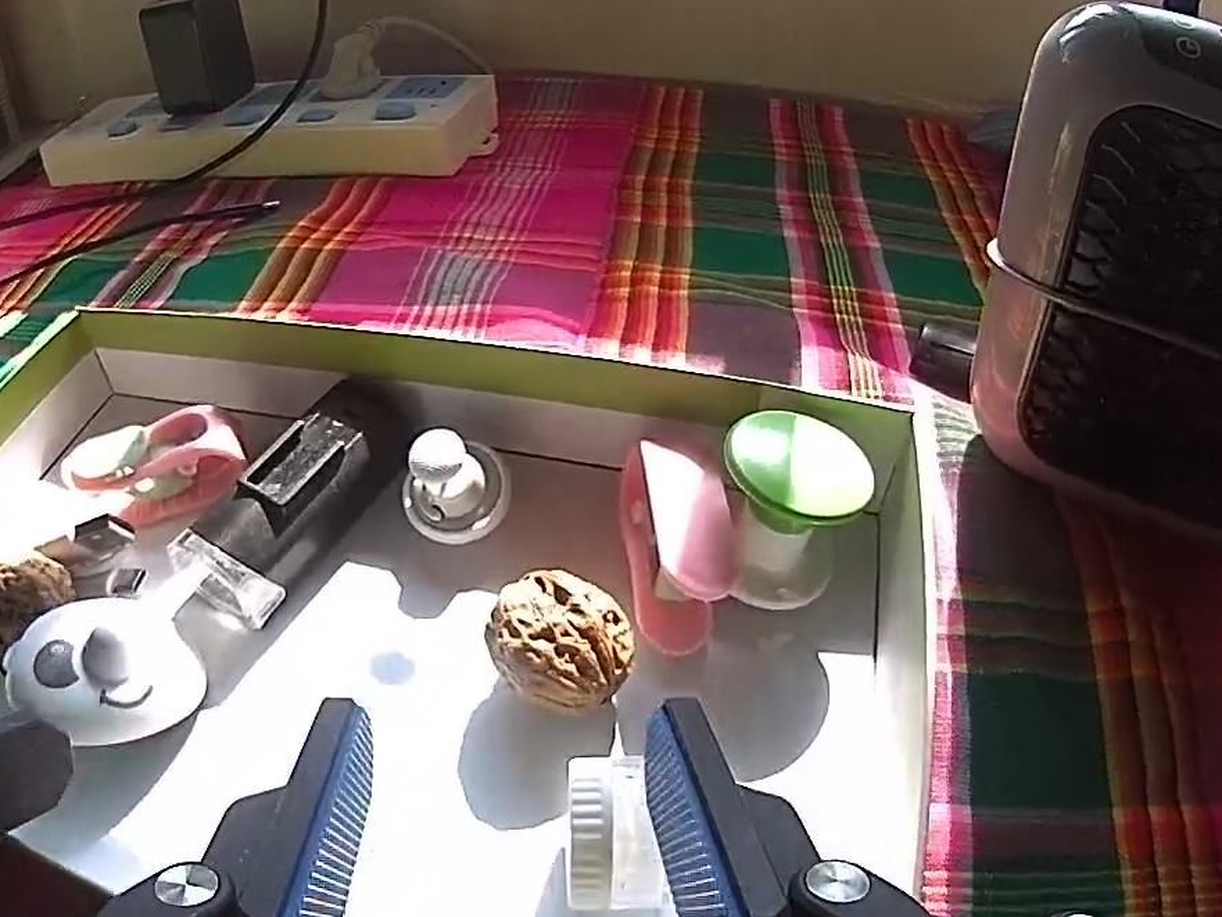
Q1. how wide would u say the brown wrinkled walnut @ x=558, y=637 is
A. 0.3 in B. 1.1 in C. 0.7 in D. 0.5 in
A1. B

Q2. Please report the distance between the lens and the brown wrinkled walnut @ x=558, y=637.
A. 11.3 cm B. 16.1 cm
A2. B

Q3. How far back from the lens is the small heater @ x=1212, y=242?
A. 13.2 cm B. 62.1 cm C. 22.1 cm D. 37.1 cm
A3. A

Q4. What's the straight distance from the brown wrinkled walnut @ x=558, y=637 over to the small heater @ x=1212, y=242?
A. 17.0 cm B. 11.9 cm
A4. A

